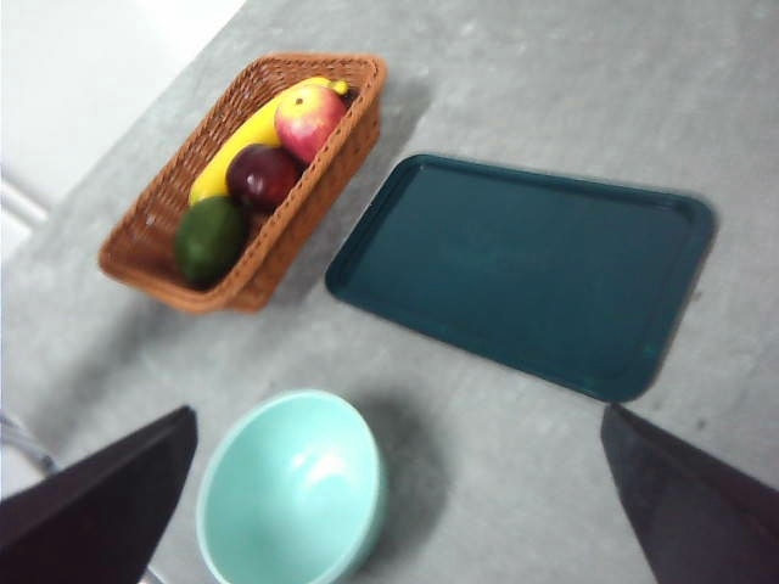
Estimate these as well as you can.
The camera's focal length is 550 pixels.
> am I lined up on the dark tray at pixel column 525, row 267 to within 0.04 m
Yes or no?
No
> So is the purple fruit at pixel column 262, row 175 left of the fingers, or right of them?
Left, I think.
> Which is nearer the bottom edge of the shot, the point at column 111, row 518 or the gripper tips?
The point at column 111, row 518 is nearer the bottom of the shot than the gripper tips.
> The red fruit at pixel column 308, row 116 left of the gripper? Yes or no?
Yes
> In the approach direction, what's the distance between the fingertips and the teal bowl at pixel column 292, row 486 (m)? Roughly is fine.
Looks like 0.20 m.
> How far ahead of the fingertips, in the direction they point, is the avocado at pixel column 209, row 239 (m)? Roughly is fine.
Looks like 0.37 m.
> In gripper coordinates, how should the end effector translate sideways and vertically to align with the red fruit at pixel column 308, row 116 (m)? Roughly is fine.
In the tool frame, pointing the fingers straight at the red fruit at pixel column 308, row 116 calls for a shift of 0.08 m to the left and 0.04 m up.
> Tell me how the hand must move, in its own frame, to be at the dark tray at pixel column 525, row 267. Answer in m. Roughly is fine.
It's 0.09 m to the right, 0.06 m down and 0.28 m forward.
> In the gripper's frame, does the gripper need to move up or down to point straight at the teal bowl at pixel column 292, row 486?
In the gripper's frame, pointing straight at the teal bowl at pixel column 292, row 486 requires the gripper to move down.
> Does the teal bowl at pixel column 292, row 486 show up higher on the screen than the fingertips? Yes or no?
No.
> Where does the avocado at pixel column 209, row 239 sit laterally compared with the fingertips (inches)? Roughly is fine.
Should be 7 in to the left.
